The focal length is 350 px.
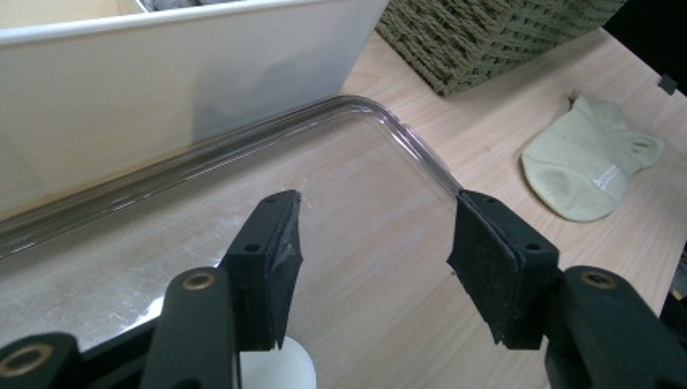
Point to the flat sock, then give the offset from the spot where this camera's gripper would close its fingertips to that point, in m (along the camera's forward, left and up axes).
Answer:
(587, 162), offset (0.167, -0.186, 0.033)

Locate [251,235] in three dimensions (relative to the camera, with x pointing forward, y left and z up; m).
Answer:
(0.079, 0.021, -0.009)

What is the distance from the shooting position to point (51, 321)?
0.118 metres

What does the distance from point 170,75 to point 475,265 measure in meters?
0.115

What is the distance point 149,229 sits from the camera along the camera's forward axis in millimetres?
144

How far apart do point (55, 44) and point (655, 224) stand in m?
0.377

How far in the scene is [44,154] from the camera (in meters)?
0.116

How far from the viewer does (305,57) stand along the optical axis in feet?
0.538

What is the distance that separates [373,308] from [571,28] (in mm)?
365

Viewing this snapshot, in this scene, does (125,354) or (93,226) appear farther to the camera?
(93,226)

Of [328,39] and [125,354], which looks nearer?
[125,354]

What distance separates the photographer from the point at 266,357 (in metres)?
0.131

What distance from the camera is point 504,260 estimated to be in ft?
0.245

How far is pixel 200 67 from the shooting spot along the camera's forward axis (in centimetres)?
12.7

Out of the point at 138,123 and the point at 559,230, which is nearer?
the point at 138,123

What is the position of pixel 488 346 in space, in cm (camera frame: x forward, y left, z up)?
(16.9, -7.0, -7.3)

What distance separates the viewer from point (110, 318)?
0.408 feet

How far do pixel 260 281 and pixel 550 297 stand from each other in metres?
0.059
